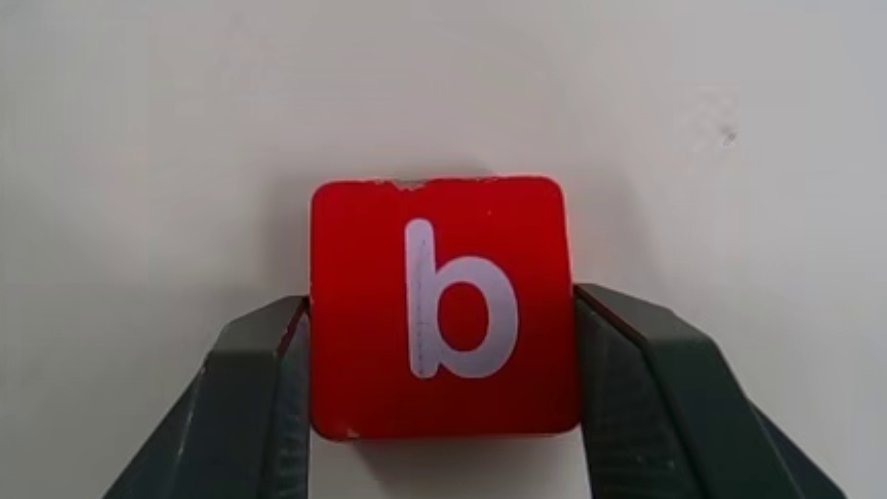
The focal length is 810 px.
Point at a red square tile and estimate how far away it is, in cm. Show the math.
Position in the image: (440, 280)
Edge pixels: (313, 312), (572, 304)
Apparent span = √((572 − 313)² + (312 − 304)²) = 259 px
True span ≈ 3.1 cm
Distance = focal length × true span ÷ apparent span = 810 × 3.1 ÷ 259 = 9.7 cm
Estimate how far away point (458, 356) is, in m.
0.10
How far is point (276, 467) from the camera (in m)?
0.07
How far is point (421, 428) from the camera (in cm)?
9.5
